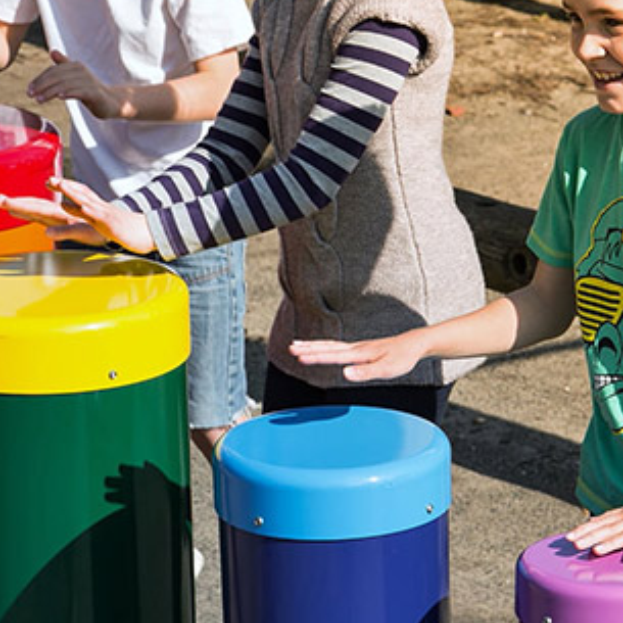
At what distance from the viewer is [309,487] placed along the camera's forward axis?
3.05m

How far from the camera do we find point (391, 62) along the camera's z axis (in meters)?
3.43

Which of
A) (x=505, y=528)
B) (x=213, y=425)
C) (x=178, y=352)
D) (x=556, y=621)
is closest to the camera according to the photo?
(x=556, y=621)

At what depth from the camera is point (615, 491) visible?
3151mm

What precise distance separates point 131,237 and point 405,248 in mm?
422

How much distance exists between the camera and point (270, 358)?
3829 millimetres

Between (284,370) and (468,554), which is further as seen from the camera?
(468,554)

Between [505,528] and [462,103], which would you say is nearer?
[505,528]

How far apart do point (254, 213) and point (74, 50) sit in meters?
1.04

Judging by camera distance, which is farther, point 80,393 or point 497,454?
point 497,454

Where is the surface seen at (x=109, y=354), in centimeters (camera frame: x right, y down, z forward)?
(-29, 6, 336)

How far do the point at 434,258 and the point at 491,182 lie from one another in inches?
172

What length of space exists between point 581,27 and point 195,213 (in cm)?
72

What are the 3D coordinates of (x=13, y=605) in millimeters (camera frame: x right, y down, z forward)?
(-433, 427, 3447)

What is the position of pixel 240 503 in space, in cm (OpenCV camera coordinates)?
(-9, 25, 312)

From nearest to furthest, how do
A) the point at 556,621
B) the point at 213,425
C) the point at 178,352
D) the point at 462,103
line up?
the point at 556,621 → the point at 178,352 → the point at 213,425 → the point at 462,103

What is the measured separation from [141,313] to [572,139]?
0.66 metres

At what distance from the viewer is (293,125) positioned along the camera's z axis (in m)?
3.61

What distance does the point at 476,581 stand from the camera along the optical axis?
496cm

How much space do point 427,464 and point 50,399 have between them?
23.0 inches

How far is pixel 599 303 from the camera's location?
3.13m

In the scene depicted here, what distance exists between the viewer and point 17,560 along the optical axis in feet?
11.3

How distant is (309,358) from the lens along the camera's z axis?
3114 millimetres
